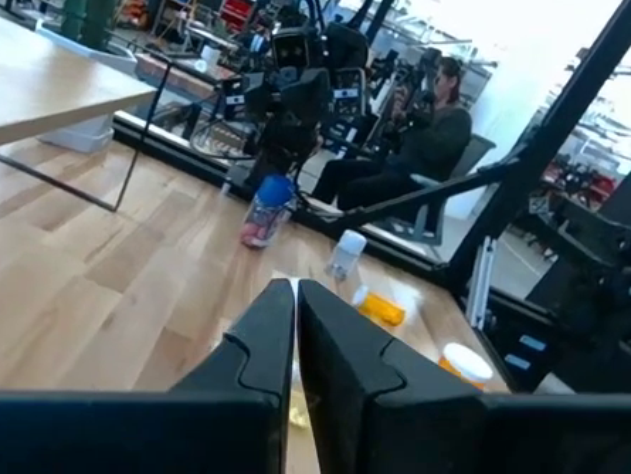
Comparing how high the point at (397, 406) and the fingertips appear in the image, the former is lower.
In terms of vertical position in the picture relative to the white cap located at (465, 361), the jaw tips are further up.
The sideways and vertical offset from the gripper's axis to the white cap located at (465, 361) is 17 cm right and 20 cm down.
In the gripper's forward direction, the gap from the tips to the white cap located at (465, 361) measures 25 cm.
